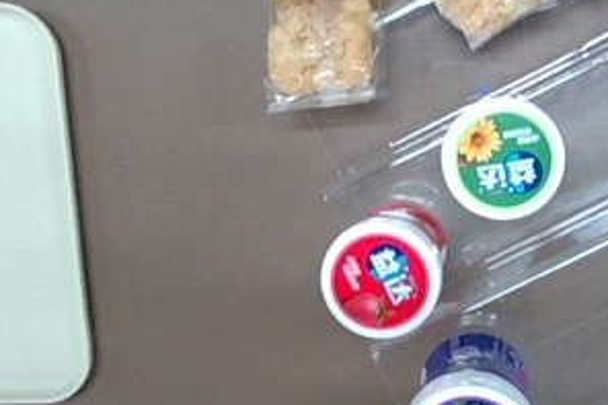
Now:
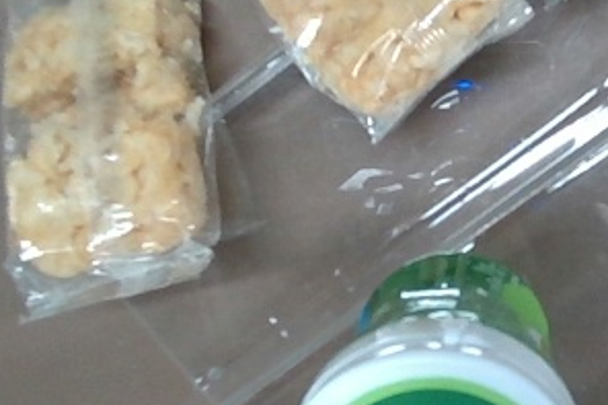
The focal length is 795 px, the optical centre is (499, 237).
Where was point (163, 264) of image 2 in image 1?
[346, 95]
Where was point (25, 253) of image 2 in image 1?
[274, 77]
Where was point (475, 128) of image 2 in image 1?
[522, 55]
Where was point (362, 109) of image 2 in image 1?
[467, 31]
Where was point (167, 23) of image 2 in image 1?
out of view
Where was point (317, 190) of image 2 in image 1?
[424, 78]
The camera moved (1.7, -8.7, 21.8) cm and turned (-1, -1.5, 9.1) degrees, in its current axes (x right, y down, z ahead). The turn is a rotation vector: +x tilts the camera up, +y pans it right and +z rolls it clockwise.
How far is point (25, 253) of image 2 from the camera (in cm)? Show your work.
In image 1: (274, 77)
Lens distortion: small
Without the rotation = (274, 77) rotated by (1, 1.5, -9.1) degrees = (272, 100)
Parallax in x = 272 − 25 = 247 px
Pixels from centre = 272 − 499 = -227 px
Depth = (focal length × move right − pixels from centre × move ahead) / parallax = (795 × 1.7 − (-227) × 21.8) / 247 = (1351.5 − (-4948.6)) / 247 = 6300.1 / 247 = 25.5 cm
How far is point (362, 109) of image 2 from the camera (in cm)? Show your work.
In image 1: (467, 31)
Lens distortion: small
Without the rotation = (467, 31) rotated by (1, 1.5, -9.1) degrees = (454, 22)
Parallax in x = 454 − 362 = 92 px
Pixels from centre = 454 − 499 = -45 px
Depth = (focal length × move right − pixels from centre × move ahead) / parallax = (795 × 1.7 − (-45) × 21.8) / 92 = (1351.5 − (-981)) / 92 = 2332.5 / 92 = 25.4 cm
